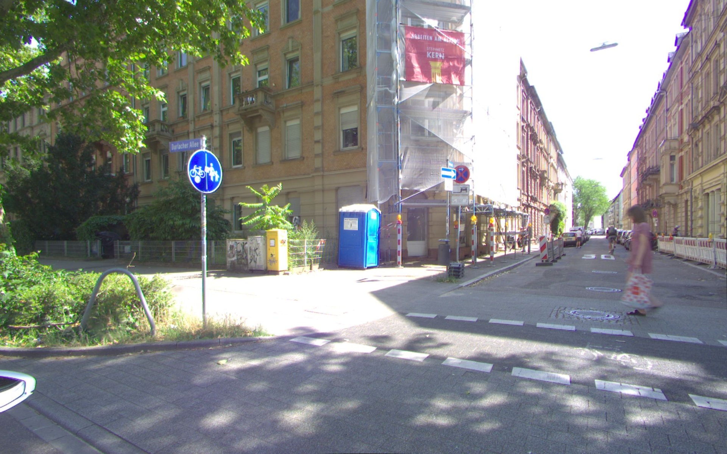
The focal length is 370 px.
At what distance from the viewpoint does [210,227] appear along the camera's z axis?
15.1 metres

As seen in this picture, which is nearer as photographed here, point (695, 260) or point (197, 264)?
point (197, 264)

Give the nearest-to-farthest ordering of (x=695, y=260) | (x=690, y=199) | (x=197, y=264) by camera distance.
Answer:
(x=197, y=264) < (x=695, y=260) < (x=690, y=199)

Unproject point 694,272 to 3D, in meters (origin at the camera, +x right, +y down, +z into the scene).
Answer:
(12.30, 1.37, 13.84)

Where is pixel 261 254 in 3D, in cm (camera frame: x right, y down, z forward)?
(-321, 63, 1158)

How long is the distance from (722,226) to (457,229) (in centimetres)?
1640

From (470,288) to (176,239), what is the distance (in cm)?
1257

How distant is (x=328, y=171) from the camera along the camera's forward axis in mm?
18189

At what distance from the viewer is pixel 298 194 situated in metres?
19.7

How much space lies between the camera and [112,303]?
17.7 feet

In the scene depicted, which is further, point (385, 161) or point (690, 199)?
point (690, 199)

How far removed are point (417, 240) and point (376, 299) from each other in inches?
380

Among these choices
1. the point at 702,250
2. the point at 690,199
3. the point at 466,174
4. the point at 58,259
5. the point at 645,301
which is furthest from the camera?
the point at 690,199

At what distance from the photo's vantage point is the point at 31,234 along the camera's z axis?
74.0 ft

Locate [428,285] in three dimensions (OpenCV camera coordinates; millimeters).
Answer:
(1770, 1343, 10183)

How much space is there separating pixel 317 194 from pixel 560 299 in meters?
12.8

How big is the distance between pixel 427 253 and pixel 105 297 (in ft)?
45.3

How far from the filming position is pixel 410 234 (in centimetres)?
1731

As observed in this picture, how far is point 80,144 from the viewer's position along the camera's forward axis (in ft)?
77.6

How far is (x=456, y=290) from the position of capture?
9.59 m

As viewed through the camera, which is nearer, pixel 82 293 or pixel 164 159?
pixel 82 293

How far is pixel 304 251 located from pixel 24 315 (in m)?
7.65

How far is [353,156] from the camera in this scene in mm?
17488
